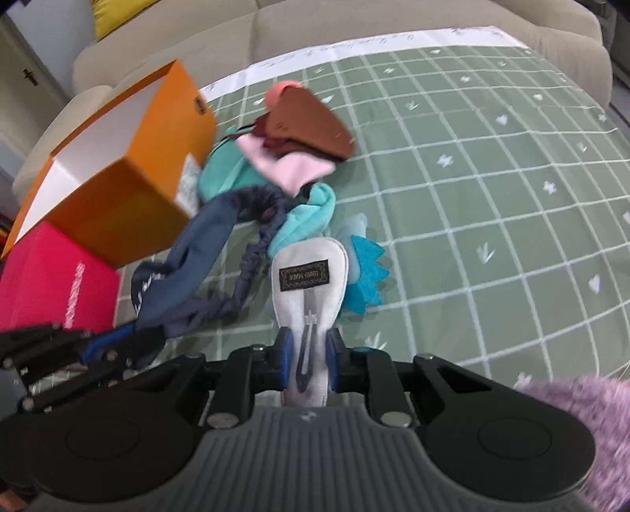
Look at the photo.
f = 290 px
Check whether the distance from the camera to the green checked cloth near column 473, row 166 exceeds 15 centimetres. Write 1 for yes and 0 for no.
1
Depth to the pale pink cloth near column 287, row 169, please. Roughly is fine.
about 23 centimetres
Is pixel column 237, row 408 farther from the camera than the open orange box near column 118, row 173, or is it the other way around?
the open orange box near column 118, row 173
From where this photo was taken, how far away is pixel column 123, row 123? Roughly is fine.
about 33 centimetres
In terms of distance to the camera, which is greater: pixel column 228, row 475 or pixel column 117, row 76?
pixel column 117, row 76
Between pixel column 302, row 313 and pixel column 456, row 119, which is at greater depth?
pixel column 456, row 119
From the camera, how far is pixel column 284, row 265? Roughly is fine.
about 14 centimetres
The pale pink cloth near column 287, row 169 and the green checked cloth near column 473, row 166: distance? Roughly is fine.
about 17 centimetres
